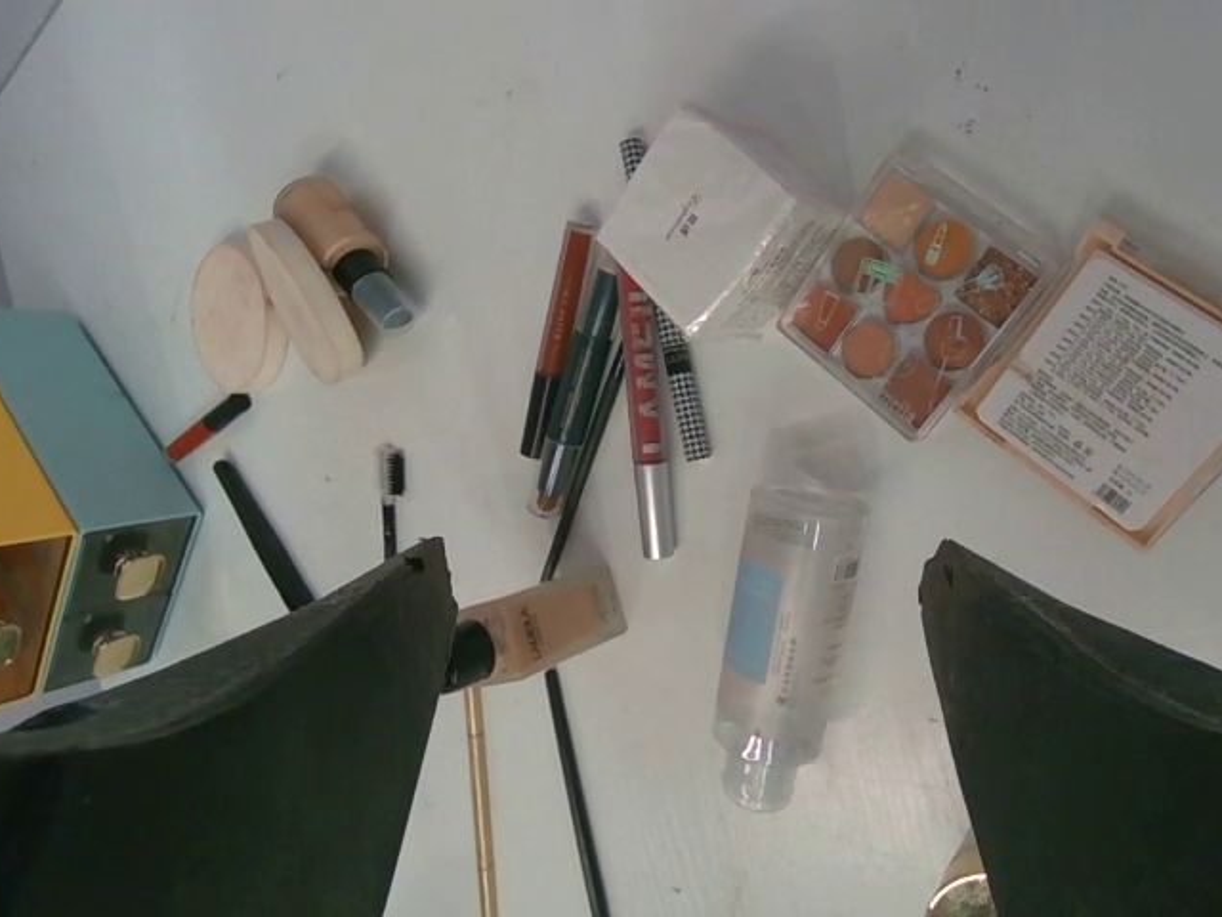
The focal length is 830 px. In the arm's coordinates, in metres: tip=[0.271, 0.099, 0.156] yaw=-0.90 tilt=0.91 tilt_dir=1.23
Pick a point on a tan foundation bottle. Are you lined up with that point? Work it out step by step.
Tan foundation bottle: pixel (524, 631)
Where the gripper would land if lowered vertically: (943, 450)
Gap right in the image ~ -0.139 m
Gap up in the image ~ -0.076 m
Image right, in the arm's axes = (cos(yaw), sin(yaw)) = (cos(-0.90), sin(-0.90)) = (0.622, -0.783)
Image up, in the arm's axes = (-sin(yaw), cos(yaw)) = (0.783, 0.622)
Move = gap right * image right + gap up * image up = -0.139 * (0.622, -0.783) + (-0.076) * (0.783, 0.622) = (-0.146, 0.062) m
New position = tip + move = (0.271, 0.099) + (-0.146, 0.062) = (0.125, 0.161) m
Length of the move = sqrt((-0.146)**2 + 0.062**2) = 0.159 m
Lined up (within 0.02 m)? 0.159 >= 0.02, so no
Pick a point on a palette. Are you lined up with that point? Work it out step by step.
Palette: pixel (934, 276)
Where the gripper would land if lowered vertically: (943, 450)
Gap right in the image ~ -0.004 m
Gap up in the image ~ 0.057 m
Image right, in the arm's axes = (cos(yaw), sin(yaw)) = (cos(-0.90), sin(-0.90)) = (0.622, -0.783)
Image up, in the arm's axes = (-sin(yaw), cos(yaw)) = (0.783, 0.622)
Move = gap right * image right + gap up * image up = -0.004 * (0.622, -0.783) + 0.057 * (0.783, 0.622) = (0.042, 0.039) m
New position = tip + move = (0.271, 0.099) + (0.042, 0.039) = (0.313, 0.138) m
Length of the move = sqrt(0.042**2 + 0.039**2) = 0.057 m
Lined up (within 0.02 m)? 0.057 >= 0.02, so no
